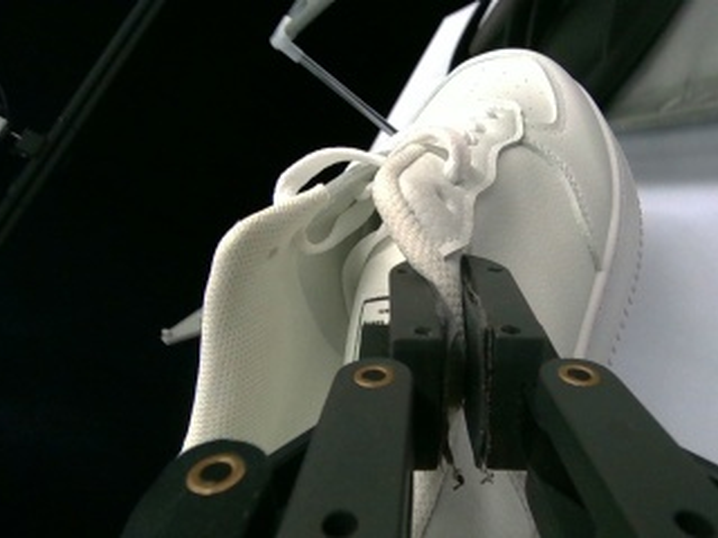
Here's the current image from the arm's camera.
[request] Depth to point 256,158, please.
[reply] It's about 1.240 meters away.
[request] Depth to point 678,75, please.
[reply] It's about 0.289 meters away.
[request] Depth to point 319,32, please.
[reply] It's about 1.207 meters away.
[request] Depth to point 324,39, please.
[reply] It's about 1.212 meters away.
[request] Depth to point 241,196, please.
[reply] It's about 1.240 meters away.
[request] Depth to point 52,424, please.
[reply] It's about 1.118 meters away.
